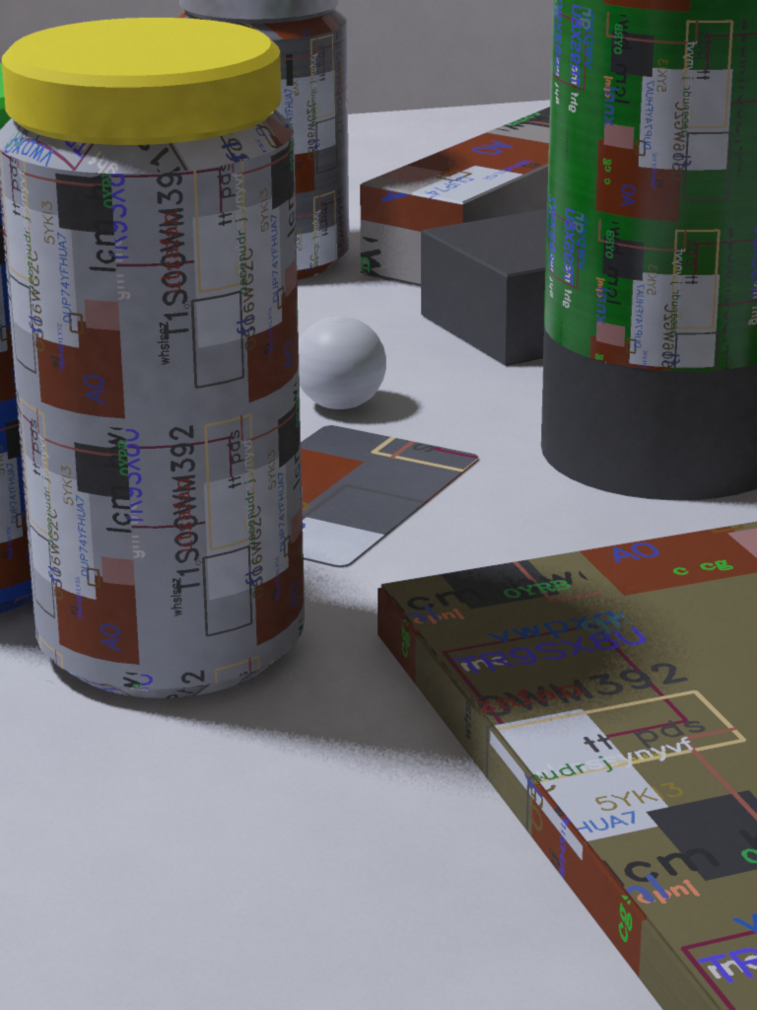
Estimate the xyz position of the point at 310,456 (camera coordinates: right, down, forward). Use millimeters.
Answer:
(-20, -15, 652)

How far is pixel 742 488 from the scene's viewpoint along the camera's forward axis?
2.057 ft

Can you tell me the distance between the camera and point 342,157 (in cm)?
79.8

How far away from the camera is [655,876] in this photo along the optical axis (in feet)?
1.398

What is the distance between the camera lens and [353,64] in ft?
11.030

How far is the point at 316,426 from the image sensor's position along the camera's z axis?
676 mm

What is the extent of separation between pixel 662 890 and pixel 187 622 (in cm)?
14.0

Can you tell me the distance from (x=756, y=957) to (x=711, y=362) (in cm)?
24.0

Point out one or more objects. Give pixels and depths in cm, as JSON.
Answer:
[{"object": "jar", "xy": [156, 349], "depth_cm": 47.7}, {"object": "card", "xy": [366, 488], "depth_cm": 63.0}]

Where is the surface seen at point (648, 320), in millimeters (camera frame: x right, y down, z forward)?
(75, -52, 602)

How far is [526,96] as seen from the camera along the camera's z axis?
328.3cm

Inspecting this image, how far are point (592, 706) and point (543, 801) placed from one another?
0.127ft

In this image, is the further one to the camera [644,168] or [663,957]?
[644,168]

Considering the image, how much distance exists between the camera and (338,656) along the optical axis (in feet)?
1.769

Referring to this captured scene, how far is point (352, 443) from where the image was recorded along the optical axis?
661 mm

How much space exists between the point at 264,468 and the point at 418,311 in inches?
11.05

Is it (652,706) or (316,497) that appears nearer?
(652,706)

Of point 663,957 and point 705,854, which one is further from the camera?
point 705,854
